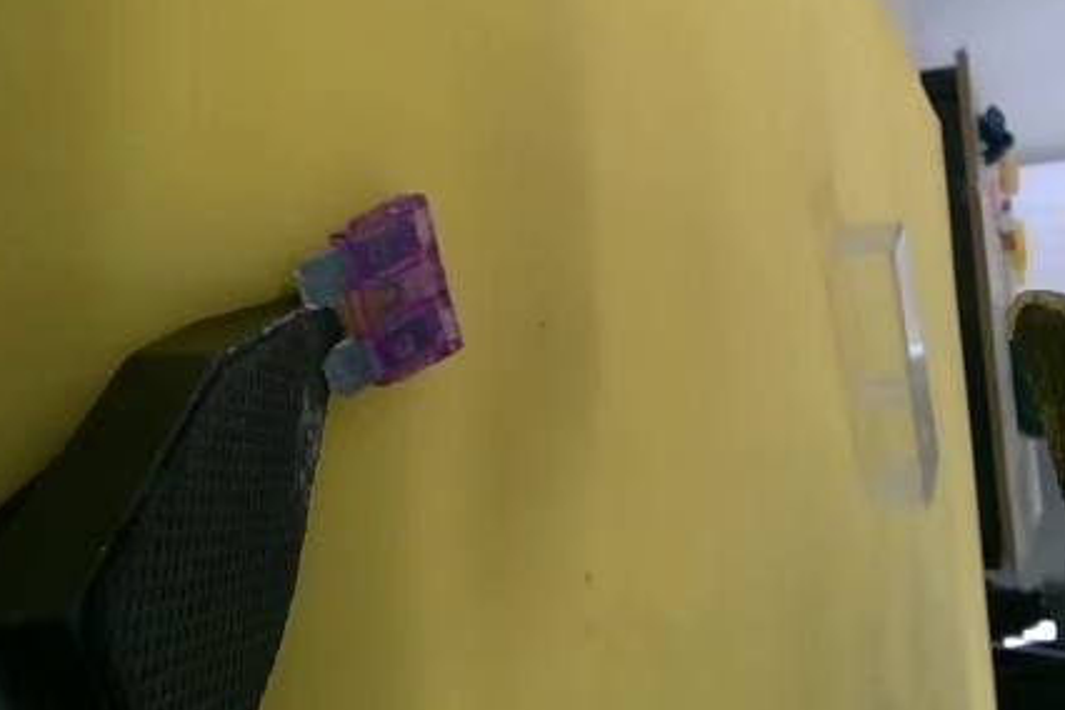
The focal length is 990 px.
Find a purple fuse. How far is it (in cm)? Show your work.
Position in the image: (388, 291)
Opposite edges: (354, 219), (405, 378)
Span in pixels = √((405 - 354)² + (378 - 219)²) = 167 px
Actual span ≈ 1.7 cm
Depth = focal length · actual span / span in pixels = 990 · 1.7 / 167 = 10.1 cm
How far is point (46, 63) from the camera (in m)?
0.08
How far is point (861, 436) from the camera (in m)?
0.34
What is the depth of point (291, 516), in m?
0.08
